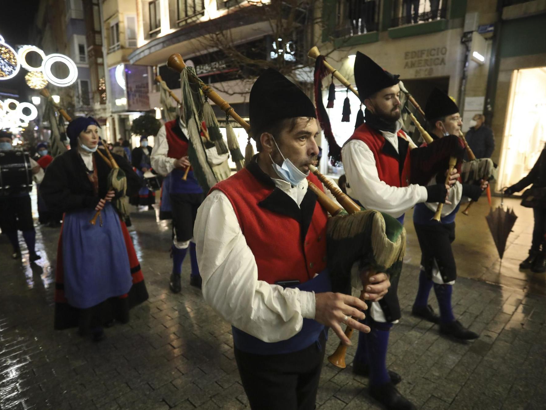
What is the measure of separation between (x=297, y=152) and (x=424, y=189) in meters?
1.35

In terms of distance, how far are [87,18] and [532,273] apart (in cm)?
3162

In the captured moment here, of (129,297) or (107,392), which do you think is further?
(129,297)

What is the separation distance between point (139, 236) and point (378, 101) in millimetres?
5476

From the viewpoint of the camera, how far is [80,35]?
2888cm

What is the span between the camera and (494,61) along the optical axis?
9657 millimetres

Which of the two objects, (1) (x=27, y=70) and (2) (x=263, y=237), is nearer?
(2) (x=263, y=237)

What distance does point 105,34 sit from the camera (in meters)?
24.4

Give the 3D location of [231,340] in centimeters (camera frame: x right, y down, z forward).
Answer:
(-39, 125, 326)

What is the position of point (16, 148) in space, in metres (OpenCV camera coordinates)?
(-4.64, -1.03, 6.29)

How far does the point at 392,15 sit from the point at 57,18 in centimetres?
3642

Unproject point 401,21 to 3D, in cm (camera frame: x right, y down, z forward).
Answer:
(389, -553, 1076)

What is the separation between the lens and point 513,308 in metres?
3.81

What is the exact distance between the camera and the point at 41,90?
377 cm

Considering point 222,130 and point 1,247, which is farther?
point 1,247

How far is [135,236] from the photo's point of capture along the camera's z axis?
21.8 ft

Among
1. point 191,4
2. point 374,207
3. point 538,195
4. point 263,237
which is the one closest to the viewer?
point 263,237

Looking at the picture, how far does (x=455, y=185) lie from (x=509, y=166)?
9014 millimetres

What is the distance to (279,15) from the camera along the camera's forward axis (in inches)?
247

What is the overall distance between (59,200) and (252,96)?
2306 mm

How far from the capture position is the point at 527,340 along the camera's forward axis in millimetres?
3214

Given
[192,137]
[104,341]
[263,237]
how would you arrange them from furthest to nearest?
[104,341]
[192,137]
[263,237]

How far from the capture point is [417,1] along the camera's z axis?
414 inches
